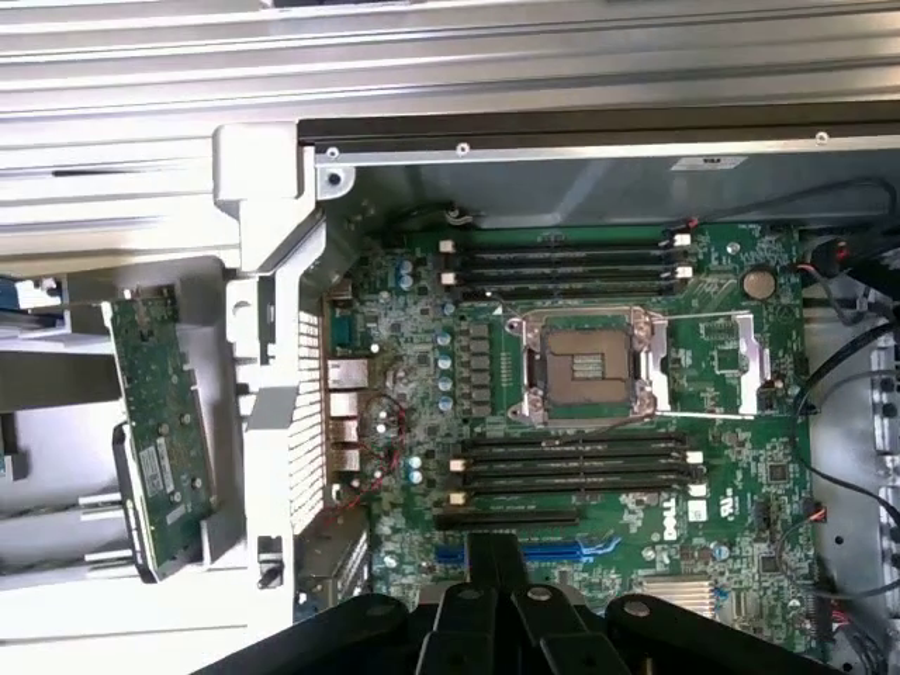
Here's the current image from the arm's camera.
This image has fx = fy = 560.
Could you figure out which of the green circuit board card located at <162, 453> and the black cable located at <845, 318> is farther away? the black cable
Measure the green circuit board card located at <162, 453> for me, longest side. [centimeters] 15.6 cm
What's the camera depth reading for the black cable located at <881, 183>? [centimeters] 26.8 cm
